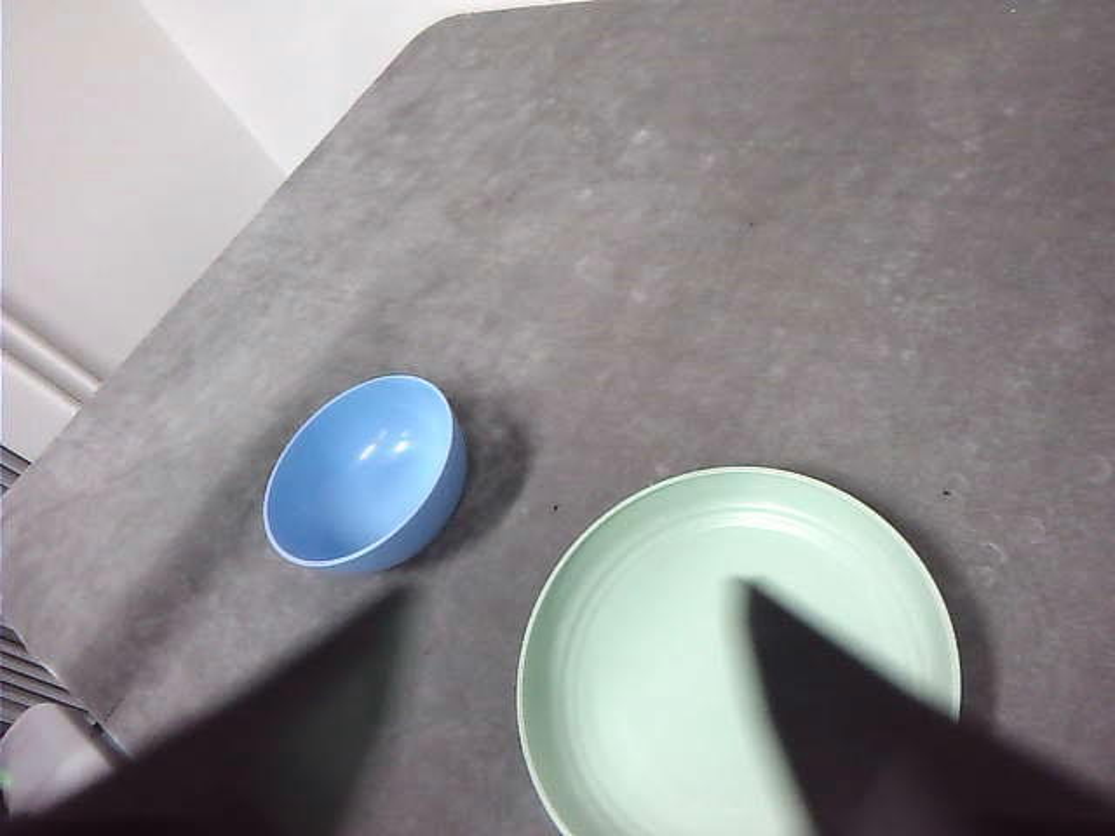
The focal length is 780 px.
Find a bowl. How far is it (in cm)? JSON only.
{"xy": [363, 472], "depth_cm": 52.7}
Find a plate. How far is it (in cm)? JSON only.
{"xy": [680, 647], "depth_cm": 38.3}
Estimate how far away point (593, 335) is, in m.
0.53
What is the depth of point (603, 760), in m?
0.37
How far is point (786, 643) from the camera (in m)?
0.10
